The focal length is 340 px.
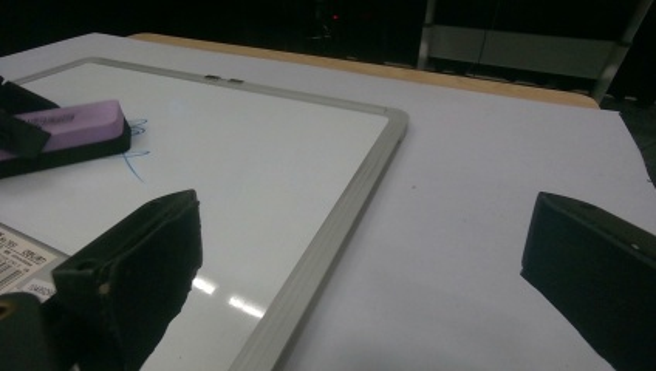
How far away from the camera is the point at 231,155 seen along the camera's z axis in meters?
0.27

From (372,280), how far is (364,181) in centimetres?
7.7

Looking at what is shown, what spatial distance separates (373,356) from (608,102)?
87.34 inches

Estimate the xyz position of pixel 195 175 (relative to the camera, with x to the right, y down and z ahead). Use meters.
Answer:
(-0.097, -0.007, 0.249)

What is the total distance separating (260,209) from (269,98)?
0.556ft

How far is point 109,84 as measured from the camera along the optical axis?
15.28 inches

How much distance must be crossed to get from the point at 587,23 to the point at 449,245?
5.629 feet

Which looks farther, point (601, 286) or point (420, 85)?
point (420, 85)

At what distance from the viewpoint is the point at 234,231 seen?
0.671 feet

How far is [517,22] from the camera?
4.949 ft

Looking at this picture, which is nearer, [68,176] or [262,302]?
[262,302]

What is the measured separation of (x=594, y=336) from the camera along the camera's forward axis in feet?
0.24

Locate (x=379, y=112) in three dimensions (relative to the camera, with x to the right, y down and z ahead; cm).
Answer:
(5.0, -6.9, 31.9)

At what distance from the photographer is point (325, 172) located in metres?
0.25

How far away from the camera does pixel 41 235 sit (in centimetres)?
20.3

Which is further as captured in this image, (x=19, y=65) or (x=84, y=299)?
(x=19, y=65)

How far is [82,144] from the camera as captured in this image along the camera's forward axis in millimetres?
257
